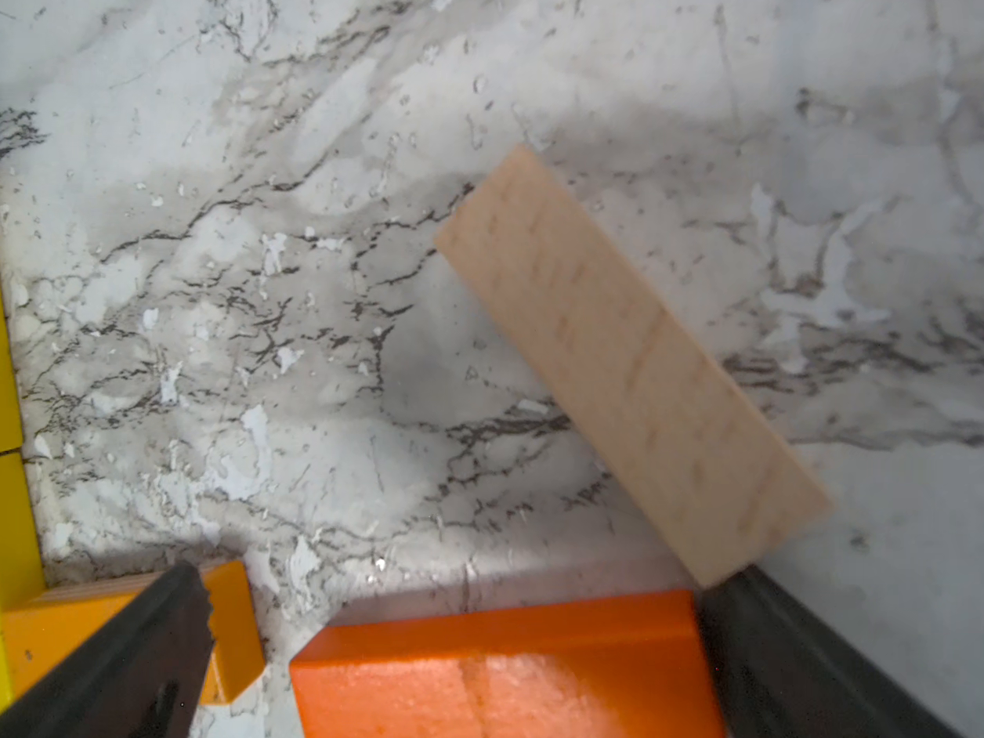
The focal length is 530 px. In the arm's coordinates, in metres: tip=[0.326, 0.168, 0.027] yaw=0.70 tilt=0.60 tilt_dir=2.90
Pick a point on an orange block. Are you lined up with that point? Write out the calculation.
Orange block: at (575, 685)
Going straight down, the gripper lands at: (487, 545)
Error right in the picture ≈ 0.021 m
Error up in the picture ≈ -0.014 m
Picture right, in the arm's axes = (cos(yaw), sin(yaw)) = (cos(0.70), sin(0.70)) = (0.765, 0.644)
Picture up, in the arm's axes = (-sin(yaw), cos(yaw)) = (-0.644, 0.765)
Move = error right · picture right + error up · picture up = 0.021 · (0.765, 0.644) + (-0.014) · (-0.644, 0.765) = (0.025, 0.003) m
New position = tip + move = (0.326, 0.168) + (0.025, 0.003) = (0.351, 0.171) m
Distance to move = √(0.025² + 0.003²) = 0.025 m
Lined up (within 0.02 m)? 0.025 ≥ 0.02, so no
